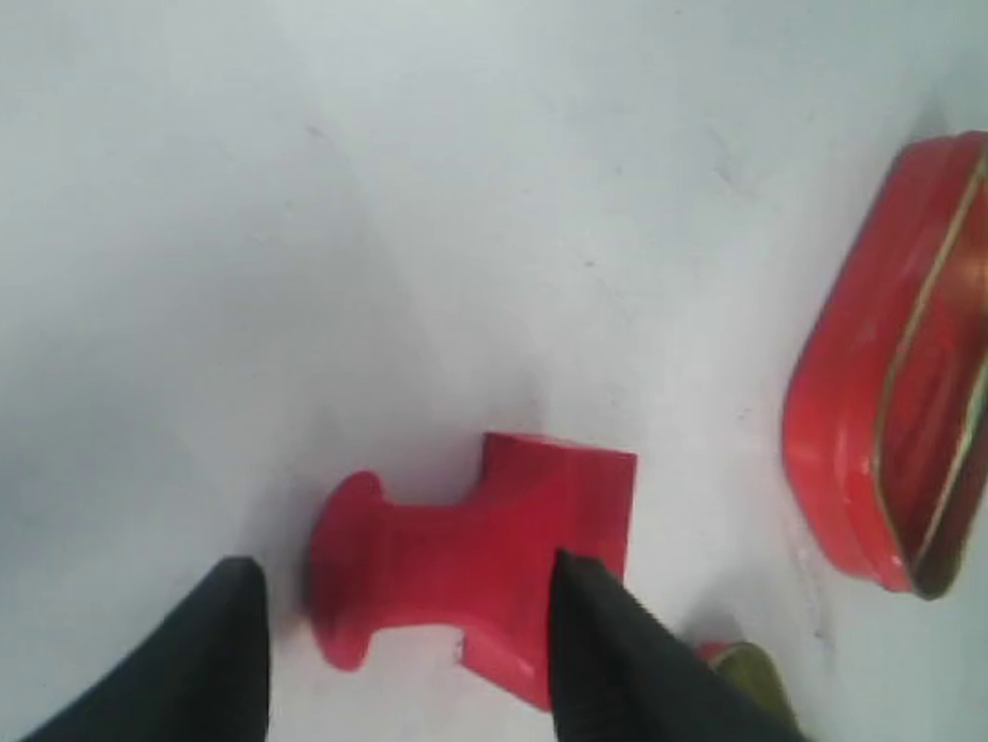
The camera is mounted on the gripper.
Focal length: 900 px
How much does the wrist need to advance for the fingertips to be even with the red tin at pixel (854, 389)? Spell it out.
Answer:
ten centimetres
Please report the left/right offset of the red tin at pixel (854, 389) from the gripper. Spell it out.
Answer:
eleven centimetres right
